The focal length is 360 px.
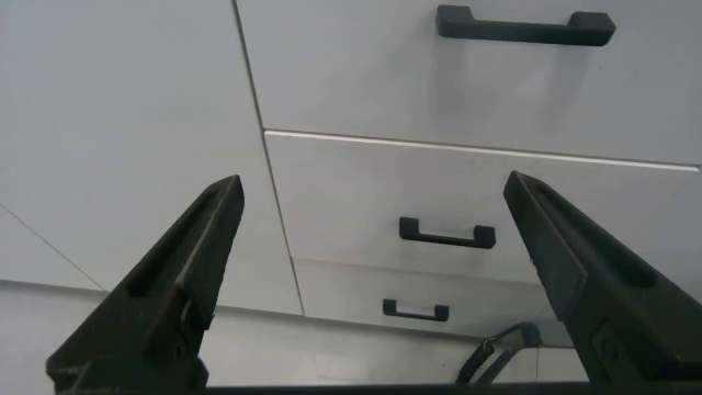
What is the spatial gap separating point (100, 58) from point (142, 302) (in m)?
0.264

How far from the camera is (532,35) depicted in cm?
20.7

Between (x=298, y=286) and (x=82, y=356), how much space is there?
0.477 metres

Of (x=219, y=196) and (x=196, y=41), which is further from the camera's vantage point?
(x=196, y=41)

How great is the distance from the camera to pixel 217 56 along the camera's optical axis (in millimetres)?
251

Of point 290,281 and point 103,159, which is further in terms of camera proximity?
point 290,281

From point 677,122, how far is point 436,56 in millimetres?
193

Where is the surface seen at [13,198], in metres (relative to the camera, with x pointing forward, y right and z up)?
(0.418, -0.399, 0.008)

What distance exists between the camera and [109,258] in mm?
518

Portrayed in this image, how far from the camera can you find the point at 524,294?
0.484 meters

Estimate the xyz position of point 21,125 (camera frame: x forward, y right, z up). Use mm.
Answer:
(323, -301, 73)

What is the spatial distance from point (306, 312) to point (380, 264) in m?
0.210

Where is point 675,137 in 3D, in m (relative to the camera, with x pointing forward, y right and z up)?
(0.272, 0.254, 0.052)

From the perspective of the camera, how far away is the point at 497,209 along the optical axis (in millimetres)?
354

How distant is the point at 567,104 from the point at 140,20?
30.4 cm

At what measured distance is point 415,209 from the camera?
0.366 meters

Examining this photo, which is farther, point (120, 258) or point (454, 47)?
point (120, 258)

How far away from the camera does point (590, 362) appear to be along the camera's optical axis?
0.282ft

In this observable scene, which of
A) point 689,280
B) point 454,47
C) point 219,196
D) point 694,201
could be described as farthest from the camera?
point 689,280

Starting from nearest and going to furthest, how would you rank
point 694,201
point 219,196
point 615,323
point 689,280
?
point 615,323 → point 219,196 → point 694,201 → point 689,280

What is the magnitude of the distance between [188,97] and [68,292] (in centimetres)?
65.7

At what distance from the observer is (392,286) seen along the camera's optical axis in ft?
1.660

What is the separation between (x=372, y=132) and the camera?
0.964 ft
